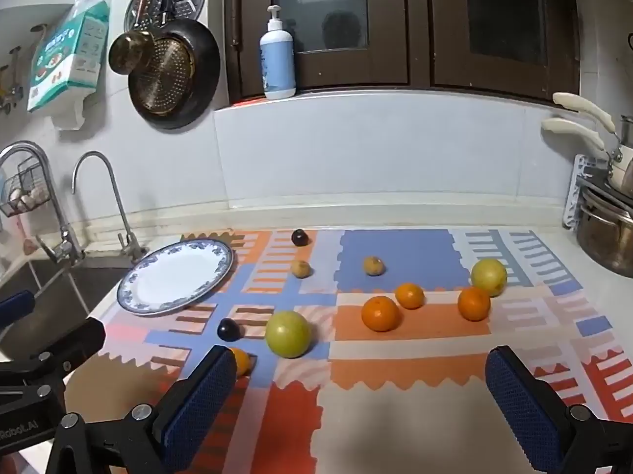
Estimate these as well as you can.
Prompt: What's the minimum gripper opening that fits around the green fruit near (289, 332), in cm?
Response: It's about 4.6 cm across.

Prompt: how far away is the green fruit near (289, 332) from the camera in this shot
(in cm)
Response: Roughly 28.4 cm.

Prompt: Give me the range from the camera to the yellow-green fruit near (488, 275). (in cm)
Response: Around 35.3 cm.

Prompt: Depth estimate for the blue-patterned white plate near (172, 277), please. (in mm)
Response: It's about 429 mm away.

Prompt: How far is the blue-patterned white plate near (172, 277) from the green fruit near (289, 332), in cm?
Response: They're about 28.3 cm apart.

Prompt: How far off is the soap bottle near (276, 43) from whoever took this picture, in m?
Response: Its depth is about 0.409 m.

